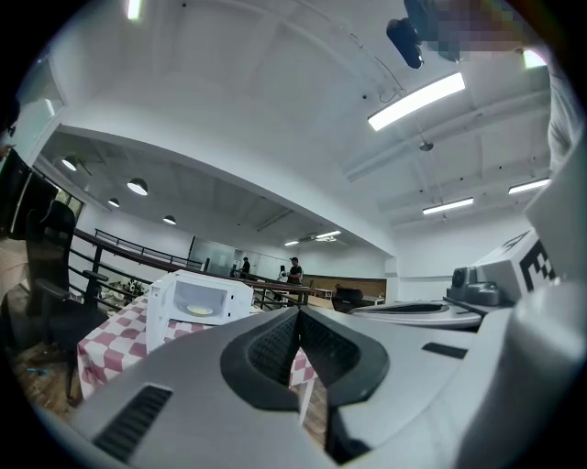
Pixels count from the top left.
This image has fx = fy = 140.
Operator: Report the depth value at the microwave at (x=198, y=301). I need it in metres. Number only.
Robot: 0.78
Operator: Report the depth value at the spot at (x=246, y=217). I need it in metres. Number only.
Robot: 5.18
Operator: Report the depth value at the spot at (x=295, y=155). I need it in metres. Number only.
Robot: 2.15
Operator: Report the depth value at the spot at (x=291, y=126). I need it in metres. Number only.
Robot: 2.12
